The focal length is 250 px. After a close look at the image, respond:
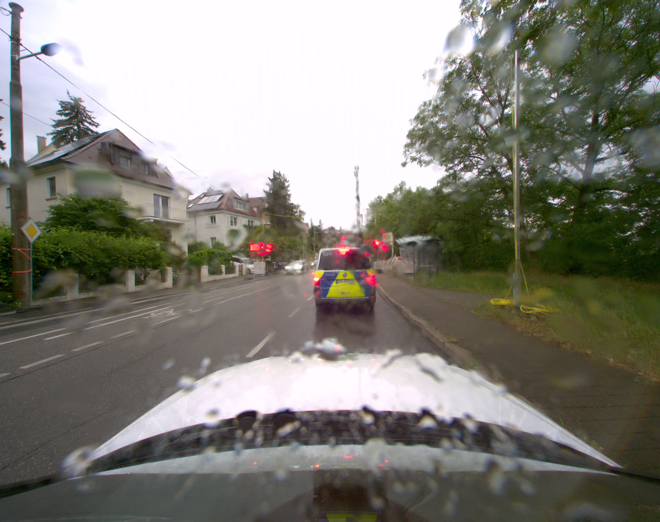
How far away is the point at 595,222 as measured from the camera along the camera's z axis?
1049 centimetres

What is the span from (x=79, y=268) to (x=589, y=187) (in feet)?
72.6

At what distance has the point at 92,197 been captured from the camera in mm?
14180

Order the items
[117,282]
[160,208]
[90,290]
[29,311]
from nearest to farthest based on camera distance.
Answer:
[29,311] → [90,290] → [117,282] → [160,208]

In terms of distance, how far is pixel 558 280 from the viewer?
10.1 metres

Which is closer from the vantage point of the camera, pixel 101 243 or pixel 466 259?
pixel 101 243

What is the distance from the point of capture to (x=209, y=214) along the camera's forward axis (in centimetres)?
3503

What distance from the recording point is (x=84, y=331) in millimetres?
5422

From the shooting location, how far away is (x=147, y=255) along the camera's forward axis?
1263cm

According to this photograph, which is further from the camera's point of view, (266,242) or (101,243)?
(266,242)

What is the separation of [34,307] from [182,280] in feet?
38.5

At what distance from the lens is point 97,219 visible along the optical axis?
13.7 meters

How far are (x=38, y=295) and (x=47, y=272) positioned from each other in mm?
847

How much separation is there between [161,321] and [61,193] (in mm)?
18231

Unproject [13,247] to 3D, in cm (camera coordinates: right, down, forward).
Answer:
(-1012, -36, 779)

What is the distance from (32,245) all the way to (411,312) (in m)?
12.0

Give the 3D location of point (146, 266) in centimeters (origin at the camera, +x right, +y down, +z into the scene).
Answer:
(-1020, 35, 1336)

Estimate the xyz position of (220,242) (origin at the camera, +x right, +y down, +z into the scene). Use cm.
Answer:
(-1582, -236, 3435)

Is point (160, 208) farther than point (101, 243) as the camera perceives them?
Yes

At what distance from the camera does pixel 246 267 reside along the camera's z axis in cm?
2686

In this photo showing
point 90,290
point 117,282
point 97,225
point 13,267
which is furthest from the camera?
point 97,225

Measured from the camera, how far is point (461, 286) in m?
10.9

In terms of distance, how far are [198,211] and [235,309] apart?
110ft
